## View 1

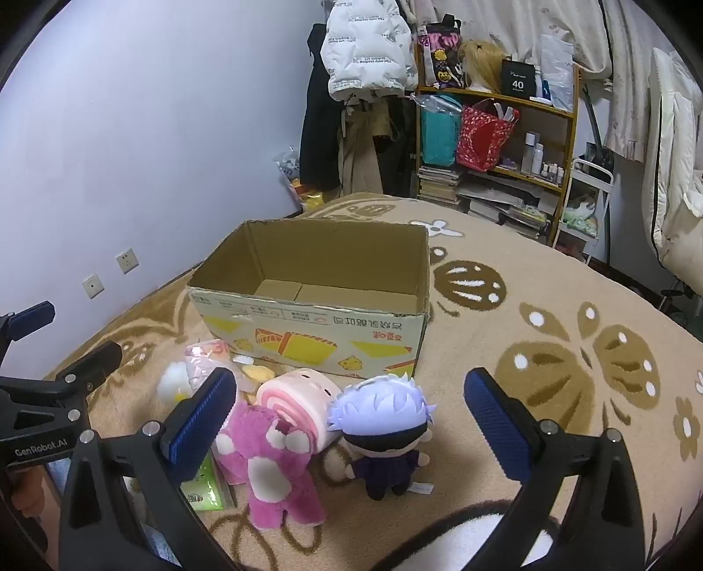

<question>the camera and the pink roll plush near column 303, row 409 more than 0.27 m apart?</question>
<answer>No.</answer>
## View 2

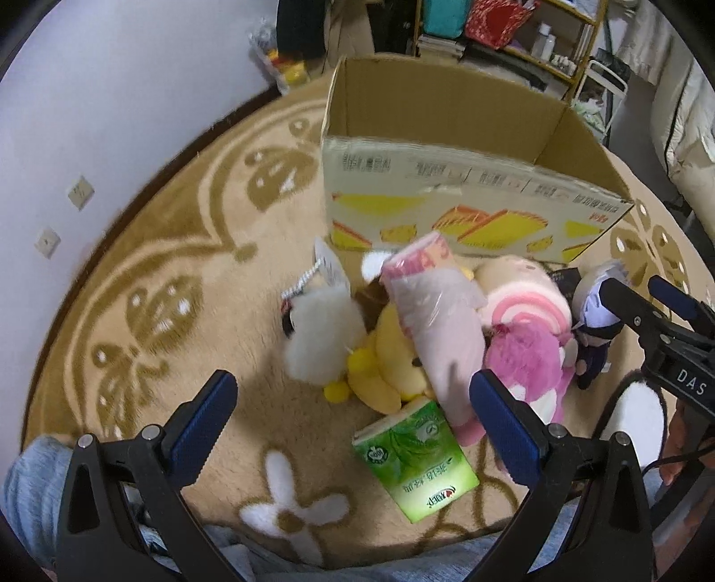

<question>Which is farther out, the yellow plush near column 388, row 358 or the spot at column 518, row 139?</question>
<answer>spot at column 518, row 139</answer>
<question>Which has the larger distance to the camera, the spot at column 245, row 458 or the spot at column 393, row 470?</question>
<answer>spot at column 245, row 458</answer>
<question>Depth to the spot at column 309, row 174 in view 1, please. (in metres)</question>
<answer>1.180</answer>
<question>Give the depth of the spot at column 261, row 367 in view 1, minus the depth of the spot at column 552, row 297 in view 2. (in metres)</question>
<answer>0.117</answer>
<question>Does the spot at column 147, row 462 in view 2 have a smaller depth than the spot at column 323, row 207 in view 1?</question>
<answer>Yes.</answer>
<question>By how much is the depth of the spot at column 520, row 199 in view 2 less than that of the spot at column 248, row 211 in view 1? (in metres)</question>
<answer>1.119</answer>
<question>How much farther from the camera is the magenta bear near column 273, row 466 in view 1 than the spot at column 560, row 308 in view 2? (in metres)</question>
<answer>0.025</answer>
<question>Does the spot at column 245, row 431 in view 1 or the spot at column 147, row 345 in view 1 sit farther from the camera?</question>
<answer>spot at column 147, row 345 in view 1</answer>
